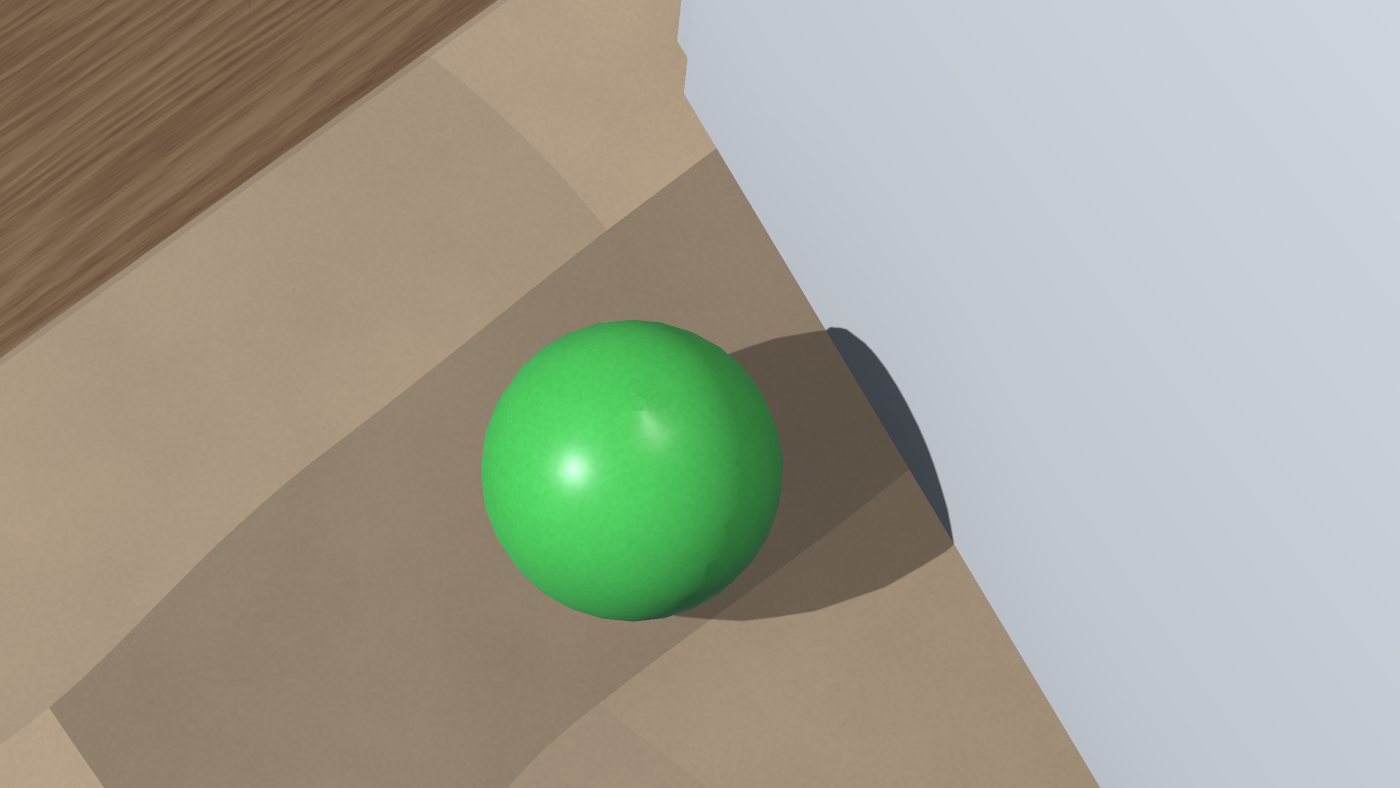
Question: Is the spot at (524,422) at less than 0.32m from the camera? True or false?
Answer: false

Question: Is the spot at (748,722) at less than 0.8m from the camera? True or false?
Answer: true

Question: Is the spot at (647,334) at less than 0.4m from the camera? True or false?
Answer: false

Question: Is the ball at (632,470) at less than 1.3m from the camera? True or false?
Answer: true

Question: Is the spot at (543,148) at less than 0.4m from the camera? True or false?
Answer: false

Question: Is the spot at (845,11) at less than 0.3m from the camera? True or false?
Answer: false

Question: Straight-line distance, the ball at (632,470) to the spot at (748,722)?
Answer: roughly 0.049m

